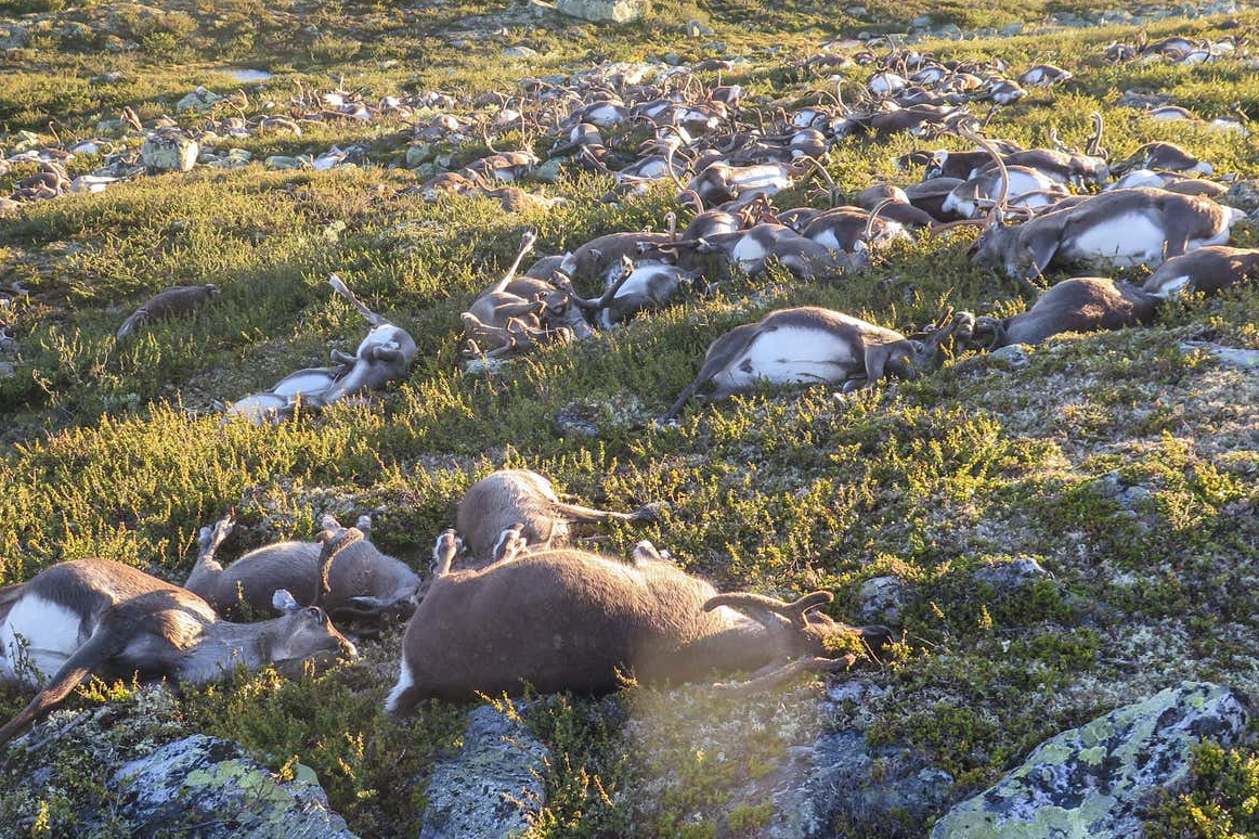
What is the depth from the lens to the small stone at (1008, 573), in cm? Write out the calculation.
Opposite edges: (973, 581), (1044, 567)
Real size across the view ≈ 30.3 cm
Apparent size = √((1044 - 973)² + (581 - 567)²) = 72 px
Focal length ≈ 890 px
Depth = focal length × real size / apparent size = 890 × 30.3 / 72 = 374.5 cm
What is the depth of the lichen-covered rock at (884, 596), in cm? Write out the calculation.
Opposite edges: (859, 594), (911, 594)
Real size across the view ≈ 22.4 cm
Apparent size = 911 - 859 = 52 px
Depth = focal length × real size / apparent size = 890 × 22.4 / 52 = 383.4 cm
